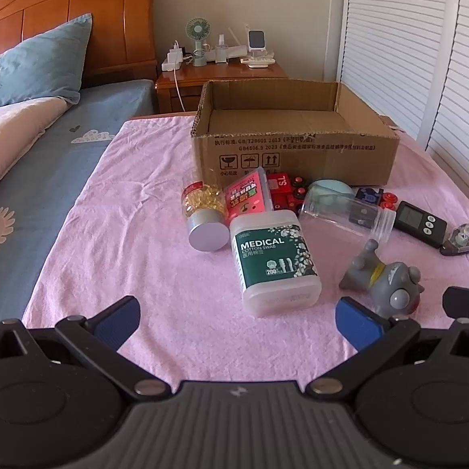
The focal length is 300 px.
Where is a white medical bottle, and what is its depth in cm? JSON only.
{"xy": [278, 276], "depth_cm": 22.5}
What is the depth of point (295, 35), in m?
1.18
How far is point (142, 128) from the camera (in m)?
0.52
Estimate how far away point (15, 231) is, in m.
0.44
